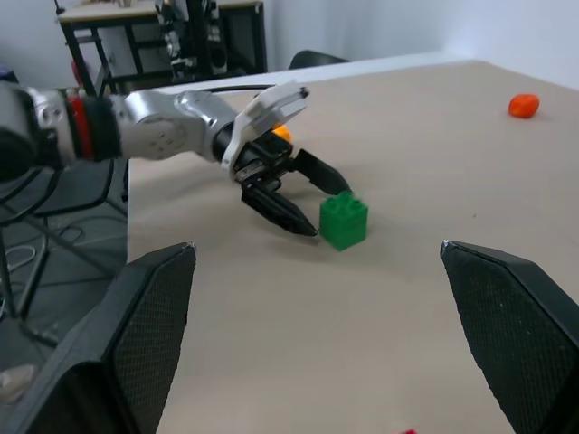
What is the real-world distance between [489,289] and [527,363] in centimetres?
1.6

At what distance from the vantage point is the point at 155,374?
7.0cm

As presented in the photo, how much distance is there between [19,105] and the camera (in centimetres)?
28.1

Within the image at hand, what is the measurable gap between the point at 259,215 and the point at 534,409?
0.308 metres

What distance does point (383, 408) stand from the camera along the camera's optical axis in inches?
7.90

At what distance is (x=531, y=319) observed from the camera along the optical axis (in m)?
0.066

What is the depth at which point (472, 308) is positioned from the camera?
0.087 meters

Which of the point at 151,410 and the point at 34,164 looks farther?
the point at 34,164

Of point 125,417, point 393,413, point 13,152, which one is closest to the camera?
point 125,417

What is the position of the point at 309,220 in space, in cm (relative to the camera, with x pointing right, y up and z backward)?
(2.3, -0.4, -35.5)

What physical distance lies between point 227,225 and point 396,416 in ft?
0.725

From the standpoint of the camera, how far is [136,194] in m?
0.407

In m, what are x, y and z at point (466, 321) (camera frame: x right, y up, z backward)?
(0.045, -0.027, -0.090)

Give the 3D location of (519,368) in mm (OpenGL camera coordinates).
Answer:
(46, -30, -69)

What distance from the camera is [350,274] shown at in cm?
29.1

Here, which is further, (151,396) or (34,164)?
(34,164)

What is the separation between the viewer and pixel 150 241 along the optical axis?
337 millimetres

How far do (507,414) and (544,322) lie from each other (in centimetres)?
2.4

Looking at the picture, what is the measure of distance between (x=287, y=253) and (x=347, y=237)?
0.055 m

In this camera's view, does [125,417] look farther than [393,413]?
No

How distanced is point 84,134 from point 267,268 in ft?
0.652

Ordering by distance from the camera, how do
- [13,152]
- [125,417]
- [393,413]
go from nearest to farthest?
[125,417], [393,413], [13,152]

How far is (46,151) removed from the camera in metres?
0.298
